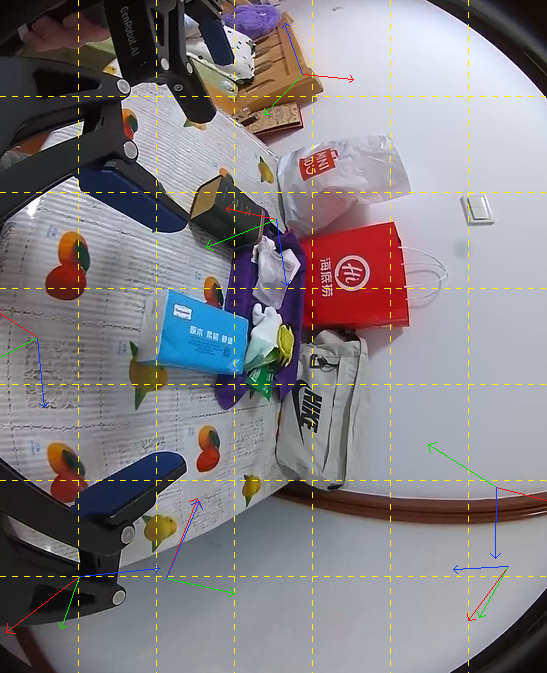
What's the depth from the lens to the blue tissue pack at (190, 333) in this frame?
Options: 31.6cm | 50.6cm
31.6cm
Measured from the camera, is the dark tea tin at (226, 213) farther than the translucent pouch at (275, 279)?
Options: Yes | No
No
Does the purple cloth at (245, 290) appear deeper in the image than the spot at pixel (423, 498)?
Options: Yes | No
No
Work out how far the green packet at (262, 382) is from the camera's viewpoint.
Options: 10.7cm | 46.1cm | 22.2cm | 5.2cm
46.1cm
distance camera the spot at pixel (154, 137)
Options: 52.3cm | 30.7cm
30.7cm
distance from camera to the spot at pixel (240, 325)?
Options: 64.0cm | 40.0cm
40.0cm
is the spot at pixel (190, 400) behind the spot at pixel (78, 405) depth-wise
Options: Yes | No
Yes
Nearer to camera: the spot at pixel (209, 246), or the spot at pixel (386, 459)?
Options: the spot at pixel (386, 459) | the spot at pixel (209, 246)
the spot at pixel (209, 246)
